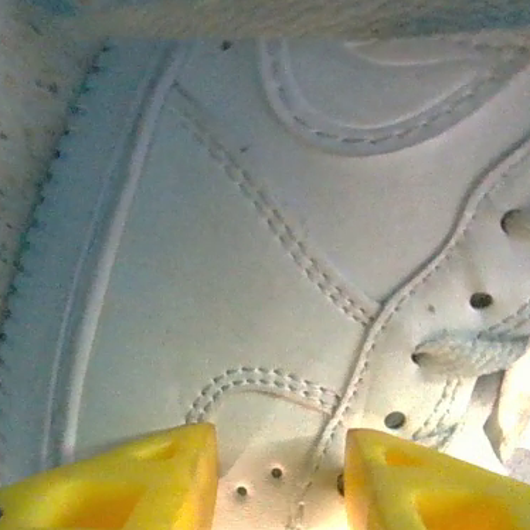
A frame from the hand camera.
- Determine whether the gripper is lined up with the shoe @ (291, 240) to a tolerance of 0.9 in. Write 1 for yes and 0 for no.
- 0
